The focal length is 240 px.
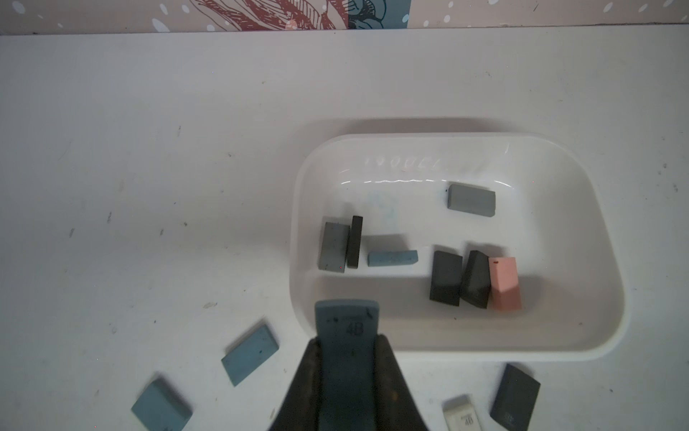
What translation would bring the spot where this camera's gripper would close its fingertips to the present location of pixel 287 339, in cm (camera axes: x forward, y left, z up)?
(12.9, 5.2, -6.1)

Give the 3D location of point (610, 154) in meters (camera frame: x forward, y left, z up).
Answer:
(0.272, -0.301, 0.059)

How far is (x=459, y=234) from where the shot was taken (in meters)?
0.246

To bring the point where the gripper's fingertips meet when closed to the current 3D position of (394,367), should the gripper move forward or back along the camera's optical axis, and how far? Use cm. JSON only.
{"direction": "back", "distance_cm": 1.9}

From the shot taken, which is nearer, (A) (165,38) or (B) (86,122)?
(B) (86,122)

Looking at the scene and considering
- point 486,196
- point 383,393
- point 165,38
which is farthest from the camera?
point 165,38

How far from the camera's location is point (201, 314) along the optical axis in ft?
0.763

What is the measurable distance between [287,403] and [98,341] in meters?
0.279

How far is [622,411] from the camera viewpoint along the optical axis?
204 millimetres

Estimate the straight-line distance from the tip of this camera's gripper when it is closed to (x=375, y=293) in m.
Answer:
0.142

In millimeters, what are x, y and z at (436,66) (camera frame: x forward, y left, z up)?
(313, -121, 174)

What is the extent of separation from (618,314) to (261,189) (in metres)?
0.312

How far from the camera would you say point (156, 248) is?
0.252 m

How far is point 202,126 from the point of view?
0.294 meters

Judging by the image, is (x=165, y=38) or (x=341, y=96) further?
(x=165, y=38)

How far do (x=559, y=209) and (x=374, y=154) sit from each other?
0.581 feet

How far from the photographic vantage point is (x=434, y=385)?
211mm

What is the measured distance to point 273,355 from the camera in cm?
22.1

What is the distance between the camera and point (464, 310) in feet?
0.744

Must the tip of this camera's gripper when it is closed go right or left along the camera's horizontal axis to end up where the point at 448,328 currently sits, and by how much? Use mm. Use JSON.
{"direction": "right", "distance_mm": 97}

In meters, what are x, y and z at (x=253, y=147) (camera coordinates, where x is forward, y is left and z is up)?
(0.284, 0.105, 0.069)

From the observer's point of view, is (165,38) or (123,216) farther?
(165,38)

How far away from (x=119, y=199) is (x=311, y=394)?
1.044 feet

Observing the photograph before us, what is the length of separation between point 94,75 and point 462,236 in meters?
0.497

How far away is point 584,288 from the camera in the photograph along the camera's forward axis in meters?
0.195

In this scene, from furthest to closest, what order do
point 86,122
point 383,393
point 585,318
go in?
point 86,122 → point 585,318 → point 383,393

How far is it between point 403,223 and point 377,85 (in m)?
0.171
